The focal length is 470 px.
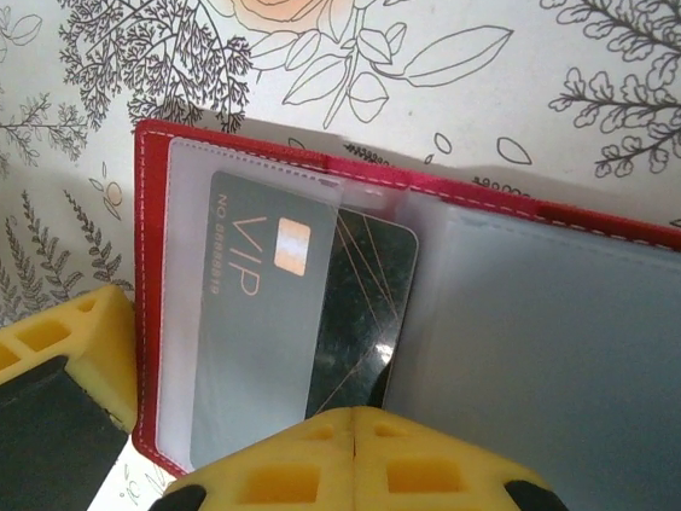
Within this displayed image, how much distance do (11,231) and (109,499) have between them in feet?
0.363

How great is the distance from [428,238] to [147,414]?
0.357 ft

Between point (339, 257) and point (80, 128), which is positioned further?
point (80, 128)

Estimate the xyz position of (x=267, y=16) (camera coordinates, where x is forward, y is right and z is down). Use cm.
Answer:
(10.6, -1.7, -5.4)

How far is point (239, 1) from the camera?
0.109m

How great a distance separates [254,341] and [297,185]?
41 mm

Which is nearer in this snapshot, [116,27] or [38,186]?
[116,27]

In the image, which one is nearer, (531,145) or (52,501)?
(531,145)

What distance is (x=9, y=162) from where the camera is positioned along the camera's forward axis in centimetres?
17.9

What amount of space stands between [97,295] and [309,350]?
0.070 m

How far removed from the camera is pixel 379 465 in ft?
0.225

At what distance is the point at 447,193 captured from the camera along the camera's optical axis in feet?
0.288

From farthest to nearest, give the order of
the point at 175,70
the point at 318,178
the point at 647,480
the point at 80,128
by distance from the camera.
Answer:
the point at 80,128 → the point at 175,70 → the point at 318,178 → the point at 647,480

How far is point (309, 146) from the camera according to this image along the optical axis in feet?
0.346

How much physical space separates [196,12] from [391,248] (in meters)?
0.079

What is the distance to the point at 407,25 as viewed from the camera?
0.089 metres

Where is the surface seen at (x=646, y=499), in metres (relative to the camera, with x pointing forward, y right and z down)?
(0.077, 0.051, 0.040)

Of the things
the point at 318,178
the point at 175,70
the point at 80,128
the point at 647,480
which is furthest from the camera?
the point at 80,128

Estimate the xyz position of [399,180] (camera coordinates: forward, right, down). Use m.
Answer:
(0.092, 0.011, -0.015)

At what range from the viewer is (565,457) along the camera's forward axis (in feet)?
0.269

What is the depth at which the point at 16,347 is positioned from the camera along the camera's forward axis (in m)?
0.114

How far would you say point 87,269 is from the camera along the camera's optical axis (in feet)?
0.531

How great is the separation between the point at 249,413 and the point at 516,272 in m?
0.078
